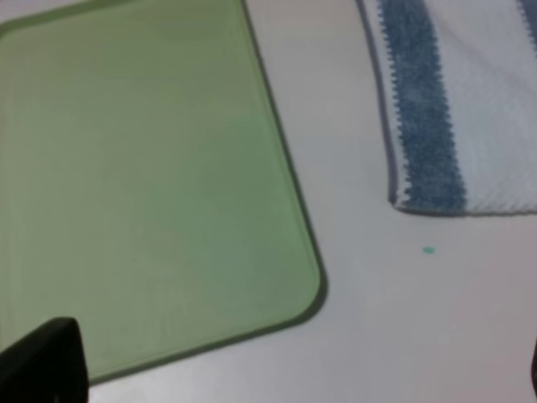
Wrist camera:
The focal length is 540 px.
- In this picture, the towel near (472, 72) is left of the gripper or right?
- The towel near (472, 72)? right.
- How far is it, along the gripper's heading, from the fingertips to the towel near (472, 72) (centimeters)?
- That'd be 39.5 cm.
